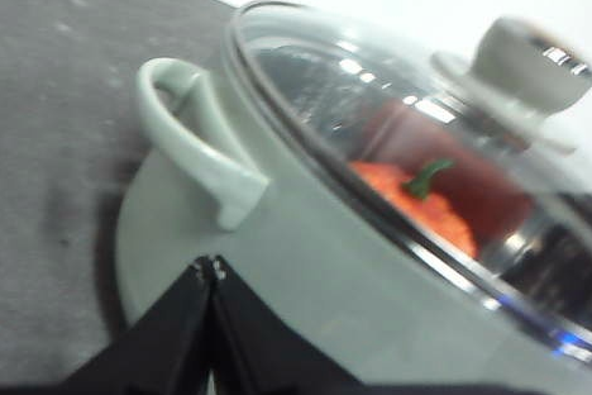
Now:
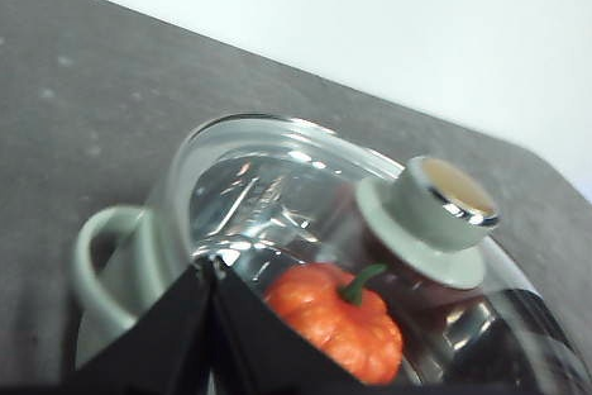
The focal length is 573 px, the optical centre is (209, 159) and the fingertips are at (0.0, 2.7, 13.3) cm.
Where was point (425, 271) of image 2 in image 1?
[519, 132]
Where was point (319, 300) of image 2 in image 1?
[384, 190]
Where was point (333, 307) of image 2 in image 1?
[398, 198]
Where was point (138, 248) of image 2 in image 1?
[203, 107]
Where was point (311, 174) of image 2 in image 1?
[358, 87]
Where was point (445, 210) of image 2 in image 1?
[545, 58]
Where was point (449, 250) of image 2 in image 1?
[544, 109]
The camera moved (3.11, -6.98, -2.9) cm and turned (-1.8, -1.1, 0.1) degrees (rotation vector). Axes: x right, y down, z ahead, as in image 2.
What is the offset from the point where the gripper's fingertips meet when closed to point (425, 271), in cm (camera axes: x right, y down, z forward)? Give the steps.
Match in image 1: (519, 132)
Lens distortion: small
With the camera's turn undone = (519, 132) rotated by (1.8, 1.1, -0.1) degrees = (534, 113)
Parallax in y = 113 - 271 = -158 px
Pixels from centre = 113 - 159 = -46 px
Depth = (focal length * move down - pixels from centre * move ahead) / parallax = (573 * (-6.98) - (-46) * (-2.9)) / (-158) = (-3999.54 - 133.4) / (-158) = -4132.94 / (-158) = 26.2 cm
Right of the camera = (x - centre x) * depth / focal length = (425 - 209) * 26.2 / 573 = 9.9 cm
Down from the camera = (y - centre y) * depth / focal length = (271 - 159) * 26.2 / 573 = 5.1 cm
Offset = (right, down, depth) - fingertips = (9.9, 5.1, 26.2) - (0.0, 2.7, 13.3) = (9.9, 2.4, 12.9) cm
Between the fingers? no
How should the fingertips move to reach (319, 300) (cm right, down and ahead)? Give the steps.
Match in image 1: (384, 190)
Lens distortion: small
With the camera's turn undone = (384, 190) rotated by (1.8, 1.1, -0.1) degrees = (396, 172)
Parallax in y = 172 - 300 = -128 px
Pixels from centre = 172 - 159 = 13 px
Depth = (focal length * move down - pixels from centre * move ahead) / parallax = (573 * (-6.98) - 13 * (-2.9)) / (-128) = (-3999.54 - (-37.7)) / (-128) = -3961.84 / (-128) = 31.0 cm
Right of the camera = (x - centre x) * depth / focal length = (319 - 209) * 31.0 / 573 = 6.0 cm
Down from the camera = (y - centre y) * depth / focal length = (300 - 159) * 31.0 / 573 = 7.6 cm
Offset = (right, down, depth) - fingertips = (6.0, 7.6, 31.0) - (0.0, 2.7, 13.3) = (6.0, 4.9, 17.7) cm
Between the fingers? no
